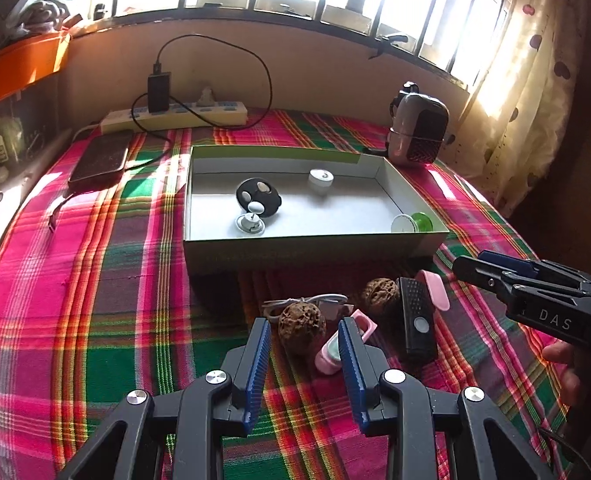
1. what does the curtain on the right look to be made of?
thin fabric
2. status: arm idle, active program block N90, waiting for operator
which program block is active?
The active program block is N90.
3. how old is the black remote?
can't tell from a photo
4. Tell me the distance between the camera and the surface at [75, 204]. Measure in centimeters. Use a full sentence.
The range from the camera to the surface at [75, 204] is 21.2 cm.
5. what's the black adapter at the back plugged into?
the white power strip
